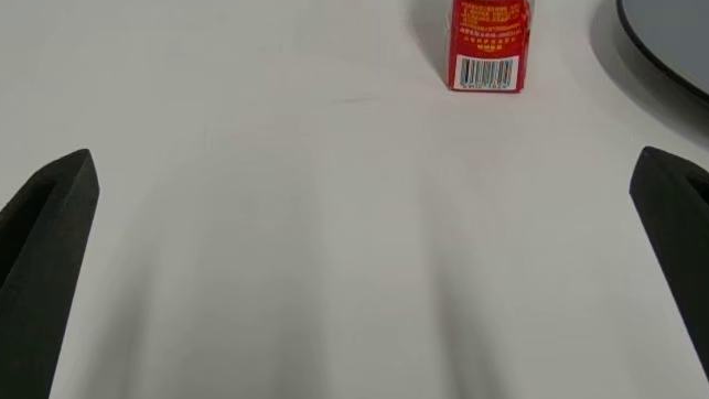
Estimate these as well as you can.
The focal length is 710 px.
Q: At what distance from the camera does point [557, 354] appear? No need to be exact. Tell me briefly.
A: Looks like 22 centimetres.
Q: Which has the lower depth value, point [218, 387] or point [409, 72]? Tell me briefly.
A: Looks like point [218, 387].
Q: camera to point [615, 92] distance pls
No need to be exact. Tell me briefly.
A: The camera is 33 centimetres from point [615, 92].
